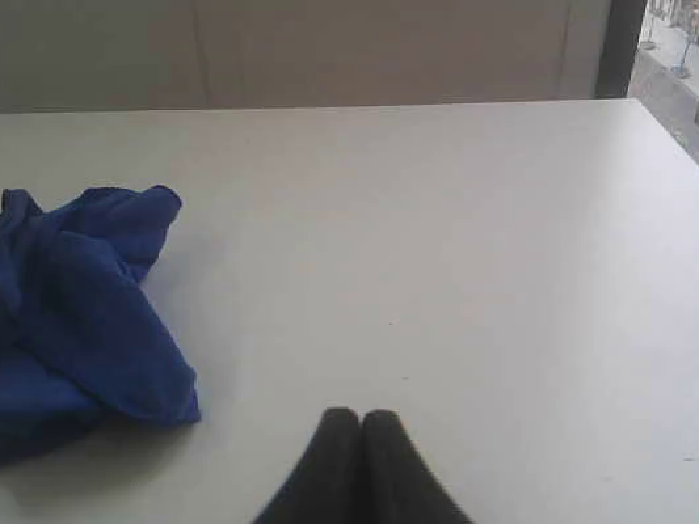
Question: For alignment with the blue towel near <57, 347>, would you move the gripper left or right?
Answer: The blue towel near <57, 347> is positioned to the gripper's left.

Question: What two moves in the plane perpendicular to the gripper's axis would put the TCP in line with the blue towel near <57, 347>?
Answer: The sideways and vertical offset from the gripper's axis to the blue towel near <57, 347> is 14.9 centimeters to the left and 6.9 centimeters down.

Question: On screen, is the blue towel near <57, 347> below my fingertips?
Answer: No.

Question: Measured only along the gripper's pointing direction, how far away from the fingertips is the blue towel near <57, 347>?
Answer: Counting only the direction the gripper points, the blue towel near <57, 347> is ahead of the jaw tips by 19.5 centimeters.

